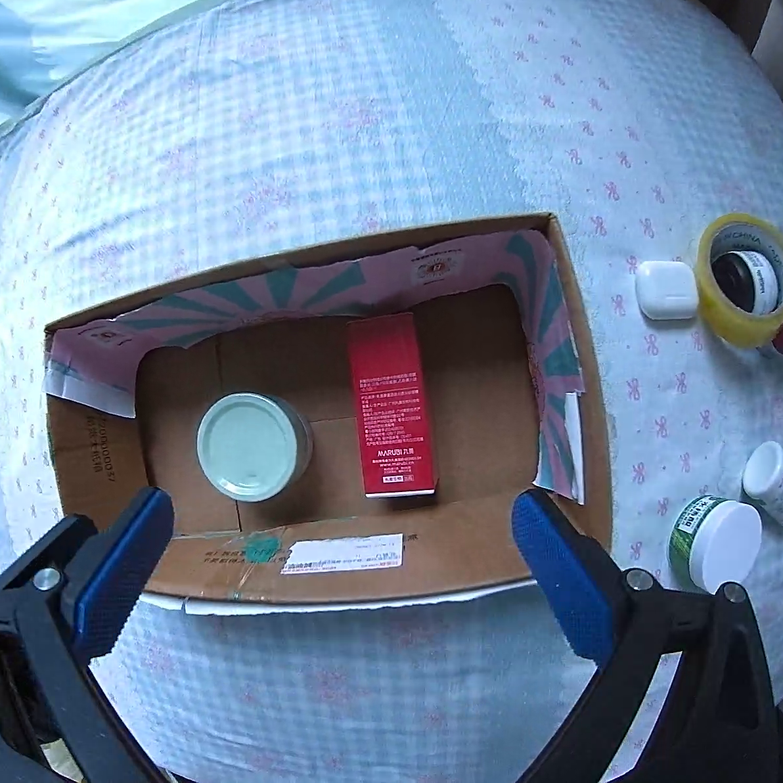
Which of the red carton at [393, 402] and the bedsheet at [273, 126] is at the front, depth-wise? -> the red carton
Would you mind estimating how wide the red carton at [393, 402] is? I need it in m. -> 0.04 metres
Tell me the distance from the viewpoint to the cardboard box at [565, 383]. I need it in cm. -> 18 centimetres
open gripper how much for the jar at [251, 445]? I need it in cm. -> 7 centimetres
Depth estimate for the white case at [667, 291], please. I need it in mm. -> 214 millimetres
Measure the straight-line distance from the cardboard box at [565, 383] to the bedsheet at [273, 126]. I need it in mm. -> 305 millimetres
